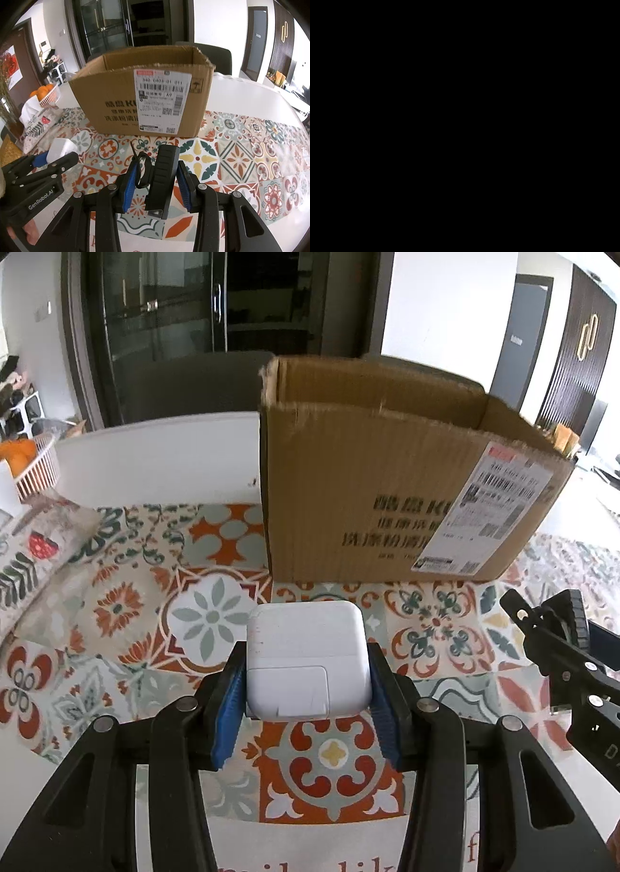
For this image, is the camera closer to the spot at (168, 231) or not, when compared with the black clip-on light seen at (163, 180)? No.
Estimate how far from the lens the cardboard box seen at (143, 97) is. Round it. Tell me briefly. I'd estimate 17 centimetres.
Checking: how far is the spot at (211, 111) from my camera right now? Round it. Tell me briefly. Roughly 29 centimetres from the viewpoint.
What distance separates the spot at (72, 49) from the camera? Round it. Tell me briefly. Roughly 107 centimetres from the viewpoint.
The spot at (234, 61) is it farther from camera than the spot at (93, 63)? Yes.
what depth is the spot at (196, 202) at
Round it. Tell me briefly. Roughly 6 centimetres from the viewpoint.
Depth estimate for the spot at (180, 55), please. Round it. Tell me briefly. It's 23 centimetres away.
